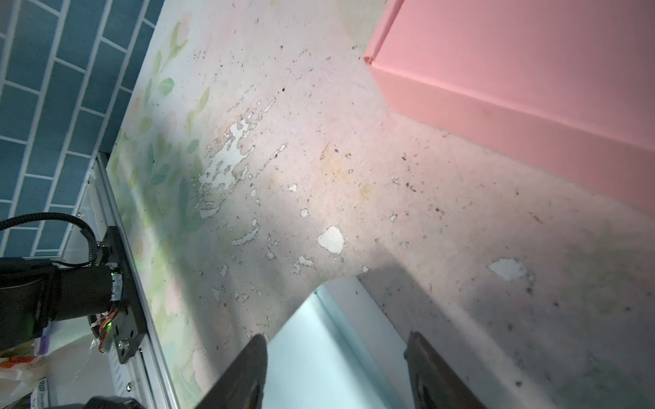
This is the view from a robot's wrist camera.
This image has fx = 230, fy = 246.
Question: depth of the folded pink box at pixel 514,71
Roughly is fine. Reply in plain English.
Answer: That's 83 mm.

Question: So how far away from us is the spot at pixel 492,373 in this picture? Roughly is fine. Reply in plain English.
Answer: Maybe 111 mm.

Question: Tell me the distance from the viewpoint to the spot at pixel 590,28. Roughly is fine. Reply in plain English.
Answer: I'd say 74 mm.

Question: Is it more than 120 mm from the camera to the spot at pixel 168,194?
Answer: yes

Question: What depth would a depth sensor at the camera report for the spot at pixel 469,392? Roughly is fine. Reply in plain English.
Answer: The depth is 67 mm.

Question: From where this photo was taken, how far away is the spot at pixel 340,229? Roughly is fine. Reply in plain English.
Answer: It's about 162 mm away.

